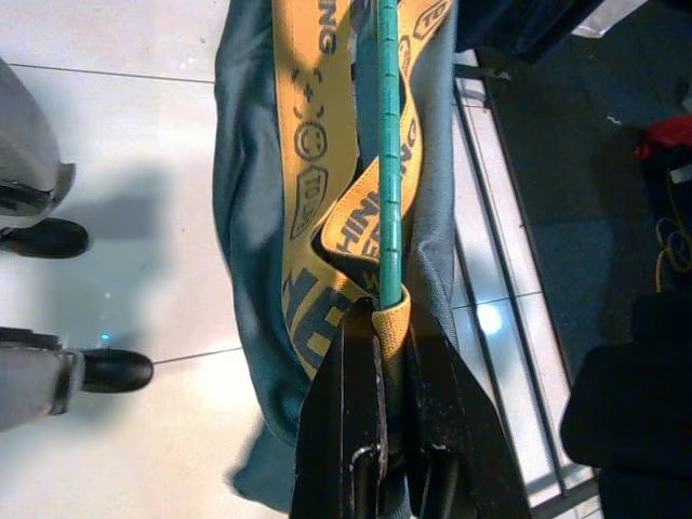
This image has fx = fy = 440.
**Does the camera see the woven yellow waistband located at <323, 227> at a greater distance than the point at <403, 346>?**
Yes.

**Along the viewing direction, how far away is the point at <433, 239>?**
Looks like 11.7 cm.

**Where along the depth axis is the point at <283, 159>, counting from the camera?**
16.5 cm.

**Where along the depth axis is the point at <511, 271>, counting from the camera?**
I'd say 105.9 cm.

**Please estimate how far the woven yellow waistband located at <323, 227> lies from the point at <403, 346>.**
approx 4.5 cm

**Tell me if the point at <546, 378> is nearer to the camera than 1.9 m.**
Yes.

